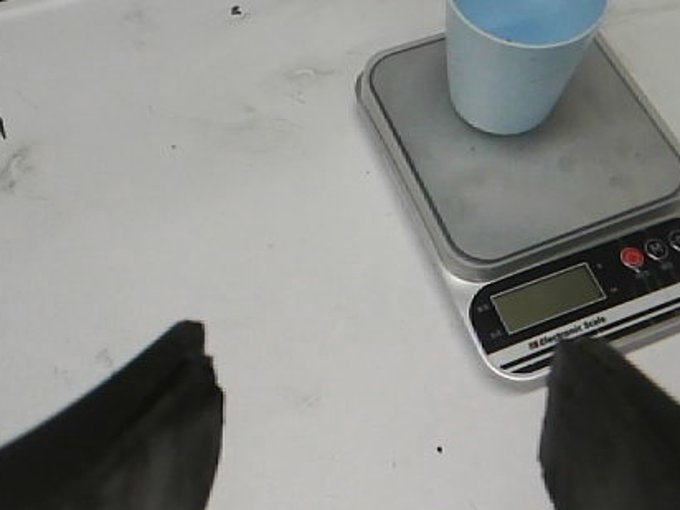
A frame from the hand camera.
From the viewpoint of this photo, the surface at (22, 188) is 46 cm away.
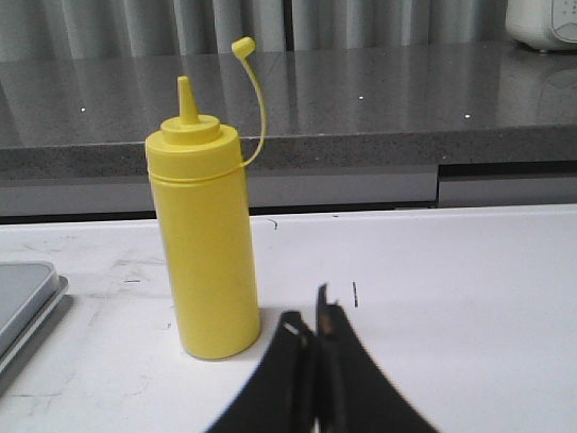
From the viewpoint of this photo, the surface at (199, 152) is 32 cm away.
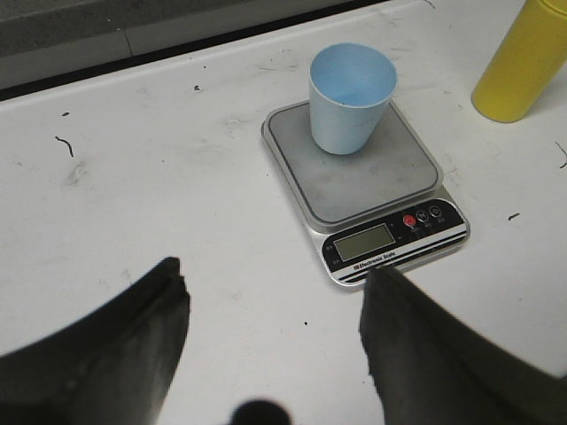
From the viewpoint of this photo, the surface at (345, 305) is 39 cm away.
